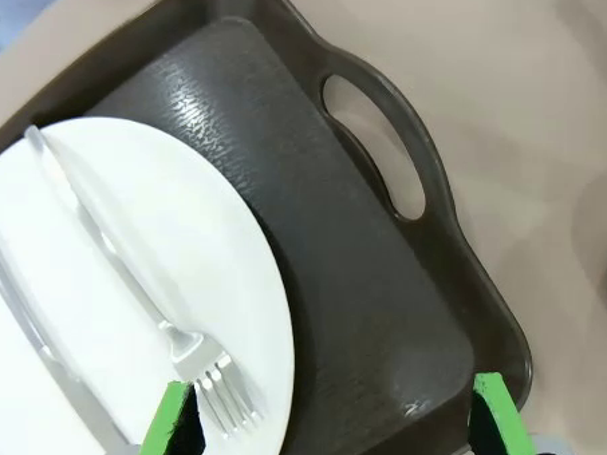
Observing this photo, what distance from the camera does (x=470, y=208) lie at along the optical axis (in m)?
0.238

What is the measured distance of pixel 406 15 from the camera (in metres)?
0.261

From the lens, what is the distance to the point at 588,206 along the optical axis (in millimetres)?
228

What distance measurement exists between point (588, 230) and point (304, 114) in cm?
16.5

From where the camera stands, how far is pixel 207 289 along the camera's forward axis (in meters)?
0.236

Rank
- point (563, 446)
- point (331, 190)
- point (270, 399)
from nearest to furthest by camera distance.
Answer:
point (563, 446), point (270, 399), point (331, 190)

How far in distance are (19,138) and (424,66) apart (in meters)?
0.250

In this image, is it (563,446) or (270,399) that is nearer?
(563,446)

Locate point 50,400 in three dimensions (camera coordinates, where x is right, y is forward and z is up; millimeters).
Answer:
(-150, 246, -99)

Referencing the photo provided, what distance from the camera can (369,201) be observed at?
0.246m

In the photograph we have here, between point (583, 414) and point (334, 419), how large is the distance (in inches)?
5.19

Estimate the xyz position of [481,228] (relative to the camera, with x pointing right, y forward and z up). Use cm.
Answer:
(9.0, 23.5, 0.0)

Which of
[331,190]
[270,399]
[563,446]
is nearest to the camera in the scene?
[563,446]

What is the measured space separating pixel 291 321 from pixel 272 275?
3.1cm

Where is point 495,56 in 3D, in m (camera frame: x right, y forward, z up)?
(0.107, 0.249, 0.098)

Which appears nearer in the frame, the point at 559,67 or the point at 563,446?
the point at 563,446

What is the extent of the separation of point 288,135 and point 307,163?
0.77 inches

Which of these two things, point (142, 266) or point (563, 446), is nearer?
point (563, 446)

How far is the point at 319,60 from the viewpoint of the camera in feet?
0.783

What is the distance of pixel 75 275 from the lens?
0.831 ft

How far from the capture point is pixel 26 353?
0.829ft

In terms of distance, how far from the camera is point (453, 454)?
0.623 ft

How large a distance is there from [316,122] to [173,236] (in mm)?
96
